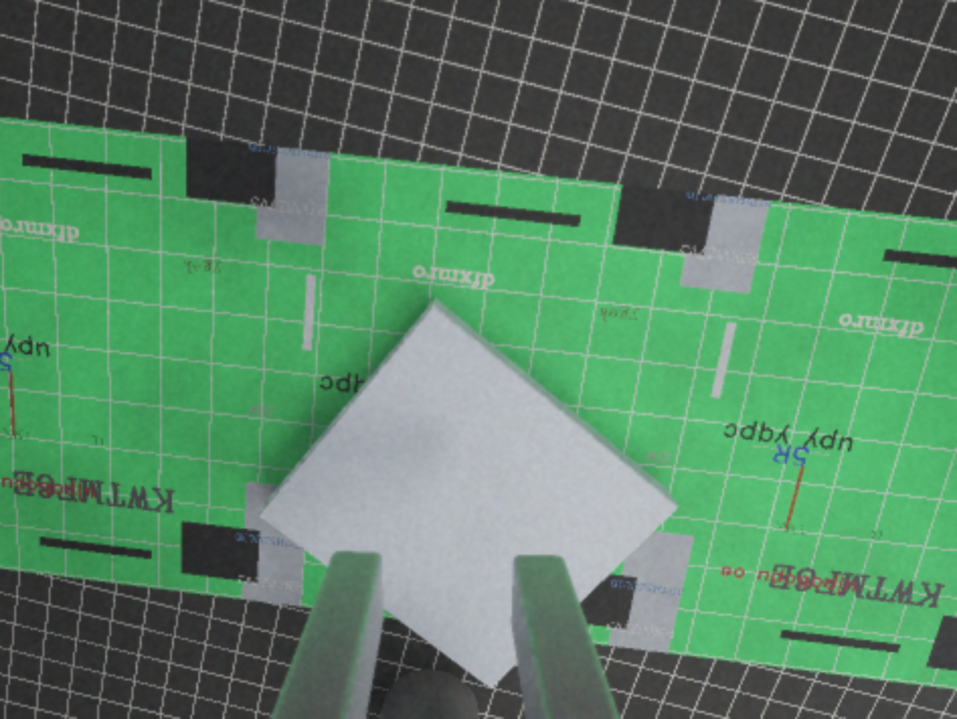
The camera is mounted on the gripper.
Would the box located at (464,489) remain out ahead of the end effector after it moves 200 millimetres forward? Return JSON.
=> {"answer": false}
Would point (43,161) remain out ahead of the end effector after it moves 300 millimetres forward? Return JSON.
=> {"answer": false}
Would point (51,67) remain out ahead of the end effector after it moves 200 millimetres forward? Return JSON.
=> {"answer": false}
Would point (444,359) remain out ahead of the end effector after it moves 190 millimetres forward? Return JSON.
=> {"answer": false}
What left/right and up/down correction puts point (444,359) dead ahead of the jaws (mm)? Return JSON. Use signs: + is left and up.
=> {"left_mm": 2, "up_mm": 34}
